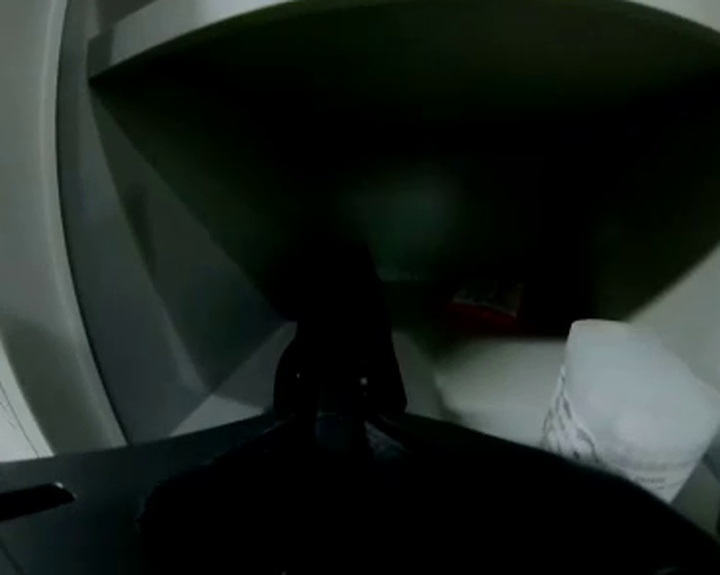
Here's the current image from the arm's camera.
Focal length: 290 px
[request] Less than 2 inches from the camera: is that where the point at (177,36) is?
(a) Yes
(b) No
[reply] (b)
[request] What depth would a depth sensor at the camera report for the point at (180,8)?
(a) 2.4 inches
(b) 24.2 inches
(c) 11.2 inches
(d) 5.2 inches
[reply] (a)
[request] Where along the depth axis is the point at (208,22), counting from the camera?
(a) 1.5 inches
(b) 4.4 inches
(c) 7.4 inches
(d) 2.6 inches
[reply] (d)
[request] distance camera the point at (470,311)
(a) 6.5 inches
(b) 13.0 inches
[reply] (b)
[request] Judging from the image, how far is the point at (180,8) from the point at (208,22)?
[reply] 0.5 inches
